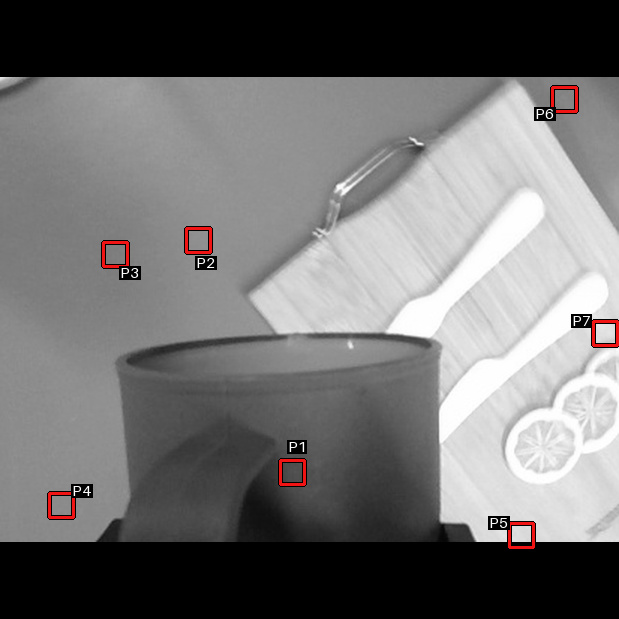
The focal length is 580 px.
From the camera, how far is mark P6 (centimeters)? Depth: 42.5 centimeters.
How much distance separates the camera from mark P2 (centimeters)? 39.8 centimeters, roughly.
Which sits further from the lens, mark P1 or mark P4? Mark P4 is more distant.
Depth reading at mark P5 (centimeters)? About 42.0 centimeters.
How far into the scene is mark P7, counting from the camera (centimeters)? Mark P7 sits about 41.9 centimeters away.
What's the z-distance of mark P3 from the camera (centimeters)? 39.2 centimeters or so.
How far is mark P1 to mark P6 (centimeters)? They're about 41.2 centimeters apart.
